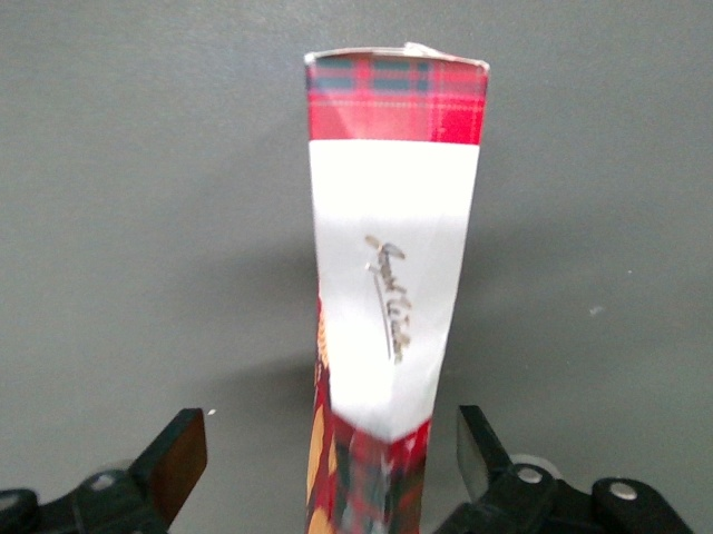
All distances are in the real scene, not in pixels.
> distance from point x=630, y=226 to point x=74, y=304? A rough figure will do. Use a full sentence.
The direct distance between point x=630, y=226 and point x=74, y=304 works out to 28 centimeters.
> How long would a straight line from point x=417, y=504 to point x=7, y=289 be? A rough figure will do. Tell me briefly.
The straight-line distance between point x=417, y=504 and point x=7, y=289 is 22 centimeters.
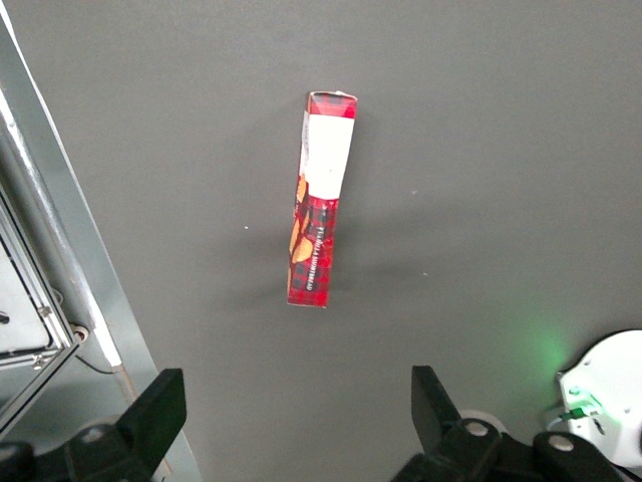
> distance from point x=318, y=61 to point x=110, y=203? A rough figure will do. Use a full sentence.
The direct distance between point x=318, y=61 and point x=110, y=203 works out to 29 centimeters.
> How long would a straight line from point x=492, y=329 to point x=371, y=159 be? A rough figure will do. Tell me briefly.
The straight-line distance between point x=492, y=329 and point x=371, y=159 is 31 centimeters.
